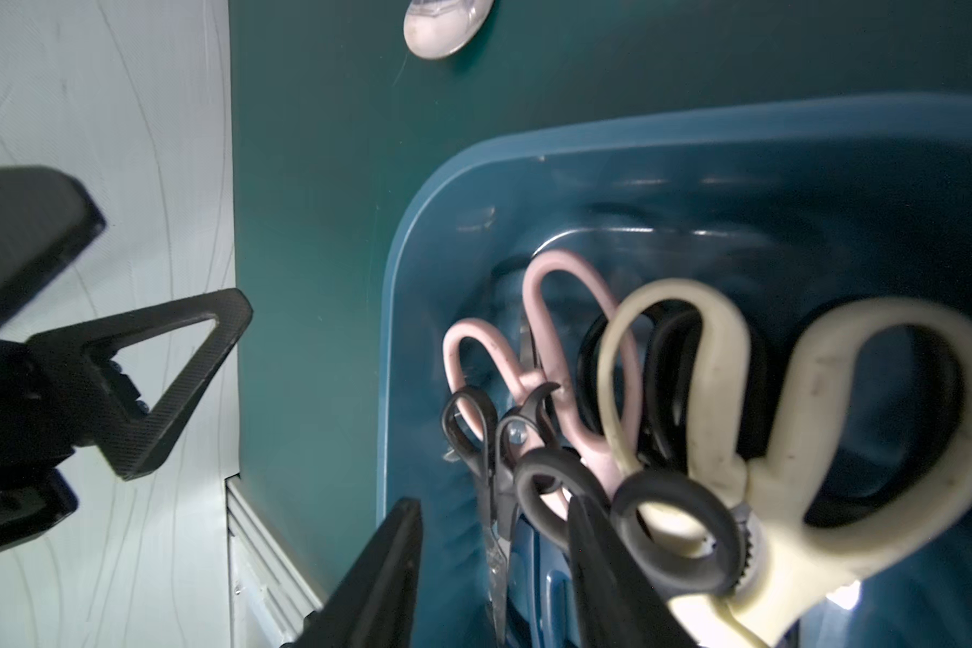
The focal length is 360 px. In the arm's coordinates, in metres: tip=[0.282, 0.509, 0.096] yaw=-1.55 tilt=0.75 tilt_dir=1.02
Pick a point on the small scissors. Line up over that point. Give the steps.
Small scissors: pixel (809, 561)
Spot straight below the gripper: (524, 489)
Error right in the picture ≈ 0.069 m
Error up in the picture ≈ -0.006 m
Picture right, in the arm's axes = (cos(yaw), sin(yaw)) = (cos(-1.55), sin(-1.55)) = (0.021, -1.000)
Picture up, in the arm's axes = (-sin(yaw), cos(yaw)) = (1.000, 0.021)
Move = error right × picture right + error up × picture up = 0.069 × (0.021, -1.000) + (-0.006) × (1.000, 0.021) = (-0.005, -0.069) m
Goal = tip + move = (0.282, 0.509) + (-0.005, -0.069) = (0.277, 0.440) m
Distance to move = √((-0.005)² + (-0.069)²) = 0.069 m
Lined up already (within 0.02 m)? 0.069 ≥ 0.02, so no
